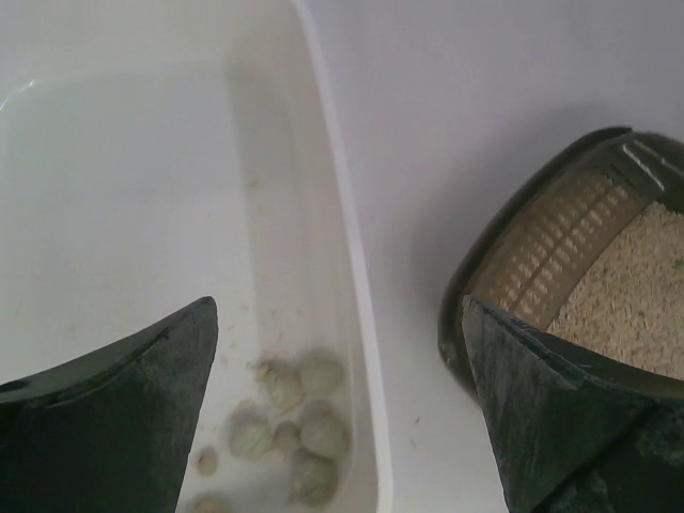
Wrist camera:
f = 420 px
What is the depth value of the spot at (90, 276)? I need it in cm. Round it.
Answer:
35
Is the spot at (527, 130) nearer to the camera than the spot at (575, 422), or the other way round?
Answer:
spot at (575, 422)
Determine whether the spot at (58, 477) or the spot at (164, 245) is closer to the camera.
Answer:
spot at (58, 477)
I want to know how far the spot at (310, 201) is from the camera. I need it in cm. Round it.
Answer:
37
What is the distance between the spot at (58, 477) and the spot at (310, 201), measured point to point? I need it in cm. Round it.
Answer:
32
The spot at (48, 296) closer than 50 centimetres to the lens?
Answer:
yes
